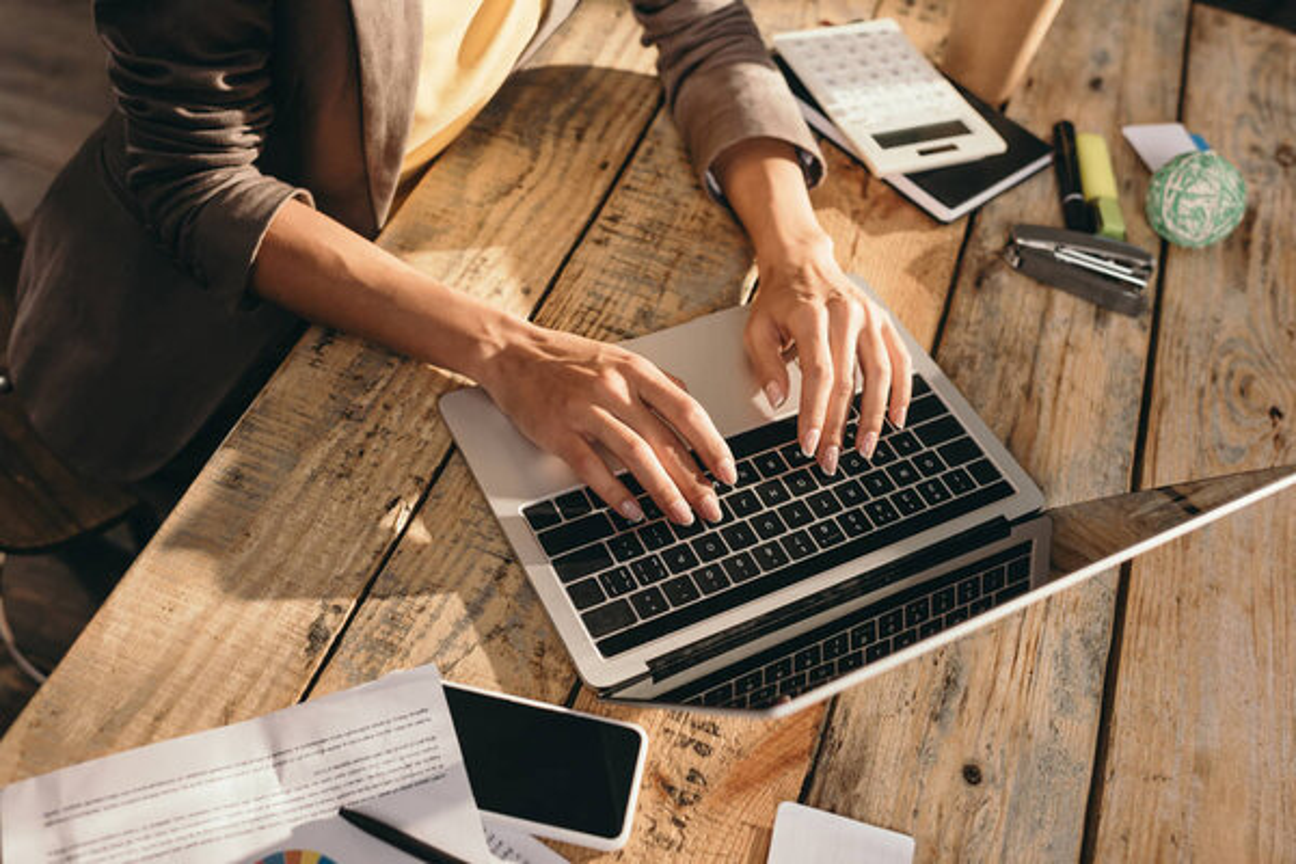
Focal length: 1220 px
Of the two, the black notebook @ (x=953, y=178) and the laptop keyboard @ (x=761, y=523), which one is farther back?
the black notebook
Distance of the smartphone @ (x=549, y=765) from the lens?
approximately 25.3 inches
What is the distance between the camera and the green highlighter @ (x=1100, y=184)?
approximately 35.6 inches
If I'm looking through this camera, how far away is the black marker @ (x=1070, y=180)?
approximately 35.9 inches
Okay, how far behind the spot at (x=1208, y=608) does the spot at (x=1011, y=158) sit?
approximately 6.6 inches
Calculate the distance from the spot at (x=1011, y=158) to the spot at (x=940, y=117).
approximately 2.4 inches
